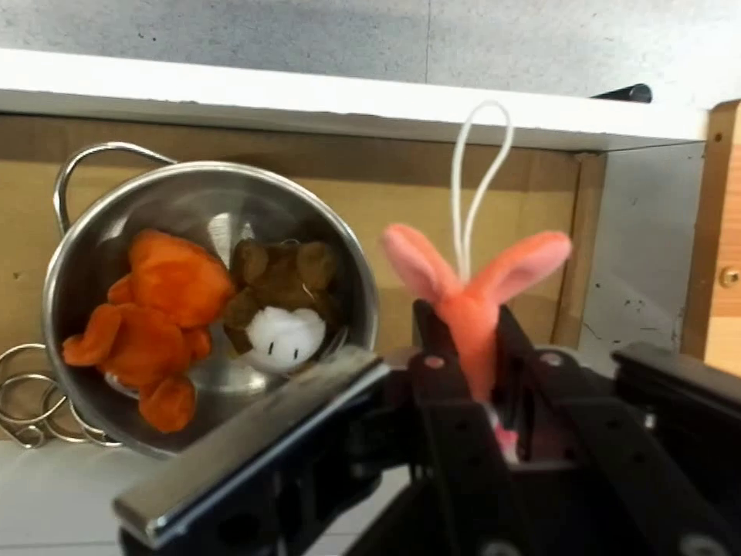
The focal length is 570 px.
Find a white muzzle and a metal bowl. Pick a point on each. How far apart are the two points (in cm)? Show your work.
White muzzle: pixel (285, 335), depth ≈ 23.1 cm
Metal bowl: pixel (189, 201), depth ≈ 23.7 cm
Gap in the image plane ≈ 6.9 cm
Depth gap = 23.7 - 23.1 = 0.6 cm
Straight-line distance = sqrt(gap in the image plane^2 + depth gap^2) = sqrt(6.9^2 + 0.6^2) = 6.9 cm
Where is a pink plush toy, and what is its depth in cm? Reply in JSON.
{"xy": [472, 333], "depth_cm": 14.5}
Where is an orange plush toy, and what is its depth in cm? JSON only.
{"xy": [166, 310], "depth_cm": 22.2}
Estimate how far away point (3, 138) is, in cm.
23.6
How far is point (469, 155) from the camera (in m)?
0.261
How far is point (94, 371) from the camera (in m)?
0.216
